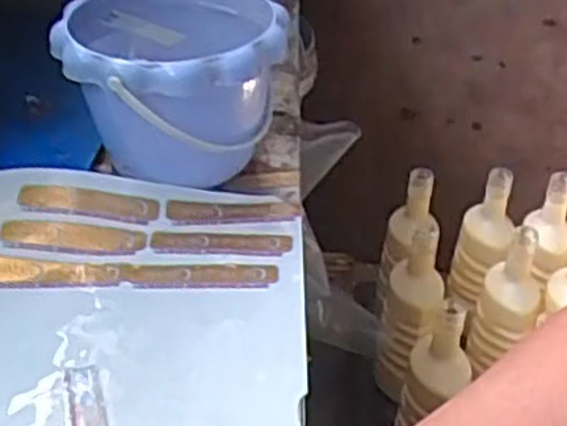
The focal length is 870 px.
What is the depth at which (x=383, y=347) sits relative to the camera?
1.088 m

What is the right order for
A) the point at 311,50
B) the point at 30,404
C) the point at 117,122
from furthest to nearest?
the point at 311,50 → the point at 117,122 → the point at 30,404

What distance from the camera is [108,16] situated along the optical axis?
2.035ft

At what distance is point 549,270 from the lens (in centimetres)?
116.8

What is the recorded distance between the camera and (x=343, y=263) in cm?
117.5

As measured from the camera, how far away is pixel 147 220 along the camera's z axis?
583 mm

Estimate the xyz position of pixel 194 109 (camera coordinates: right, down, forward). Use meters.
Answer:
(-0.055, -0.064, 0.541)

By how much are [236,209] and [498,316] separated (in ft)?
1.919

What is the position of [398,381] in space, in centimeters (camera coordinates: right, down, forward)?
(14.7, 21.7, 111.5)

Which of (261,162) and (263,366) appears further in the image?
(261,162)

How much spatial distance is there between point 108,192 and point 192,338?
140 mm

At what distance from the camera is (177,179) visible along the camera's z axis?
59.7cm

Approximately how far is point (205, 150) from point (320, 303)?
1.614 feet

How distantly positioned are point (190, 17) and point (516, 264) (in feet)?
1.884

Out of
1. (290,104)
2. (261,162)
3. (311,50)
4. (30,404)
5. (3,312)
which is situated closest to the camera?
(30,404)

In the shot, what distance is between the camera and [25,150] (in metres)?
0.650

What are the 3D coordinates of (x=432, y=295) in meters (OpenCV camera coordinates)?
(0.180, 0.099, 1.053)

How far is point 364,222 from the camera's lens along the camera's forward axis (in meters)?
1.682

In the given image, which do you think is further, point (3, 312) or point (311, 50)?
point (311, 50)

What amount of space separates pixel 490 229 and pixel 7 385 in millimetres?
815

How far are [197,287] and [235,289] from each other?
2.4cm

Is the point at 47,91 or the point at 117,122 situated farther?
the point at 47,91

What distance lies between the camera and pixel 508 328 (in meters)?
1.070
